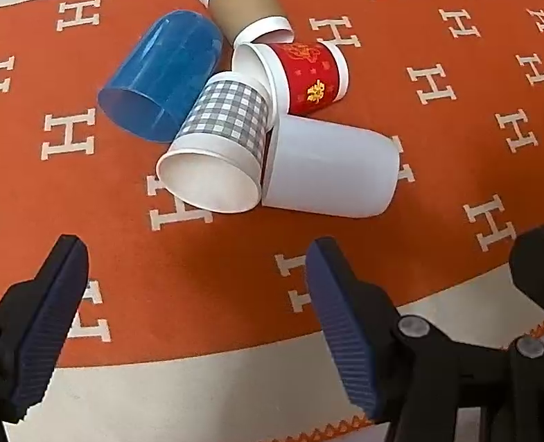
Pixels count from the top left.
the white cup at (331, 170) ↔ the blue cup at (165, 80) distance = 13.9 centimeters.
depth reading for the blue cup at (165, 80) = 29.6 centimeters.
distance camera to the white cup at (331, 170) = 29.7 centimeters.
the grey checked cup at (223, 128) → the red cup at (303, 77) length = 8.4 centimeters.
